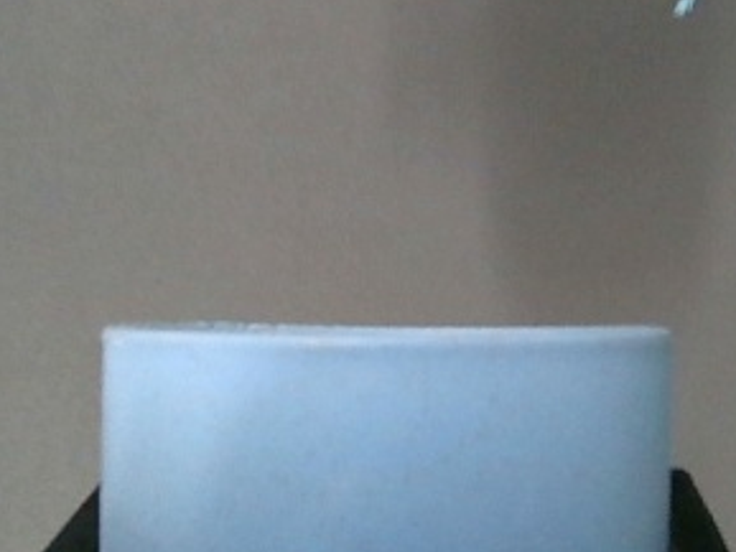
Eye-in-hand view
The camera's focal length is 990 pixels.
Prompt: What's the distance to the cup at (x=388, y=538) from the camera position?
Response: 10 cm.

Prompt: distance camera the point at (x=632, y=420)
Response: 11 cm.

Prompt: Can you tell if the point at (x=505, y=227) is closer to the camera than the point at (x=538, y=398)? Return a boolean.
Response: False

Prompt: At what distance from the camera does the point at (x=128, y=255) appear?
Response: 33 cm.

